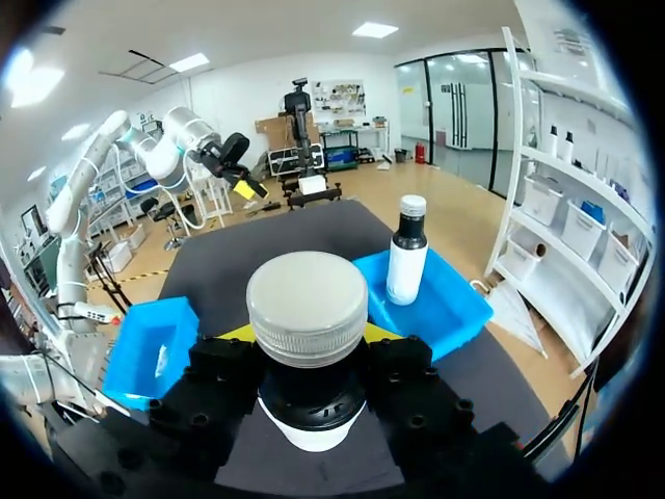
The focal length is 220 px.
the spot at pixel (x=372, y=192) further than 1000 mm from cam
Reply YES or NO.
YES
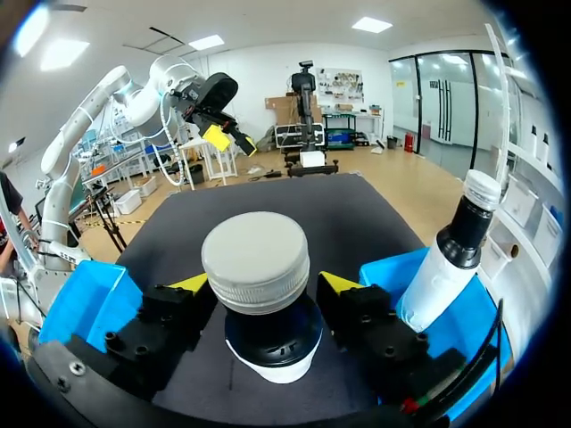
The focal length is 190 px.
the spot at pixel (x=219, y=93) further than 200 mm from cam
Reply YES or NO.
YES
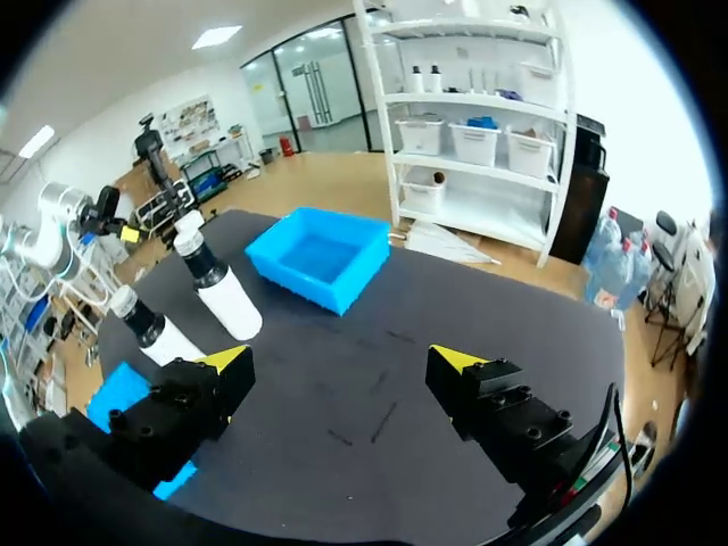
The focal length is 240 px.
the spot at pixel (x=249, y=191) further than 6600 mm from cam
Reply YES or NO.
NO
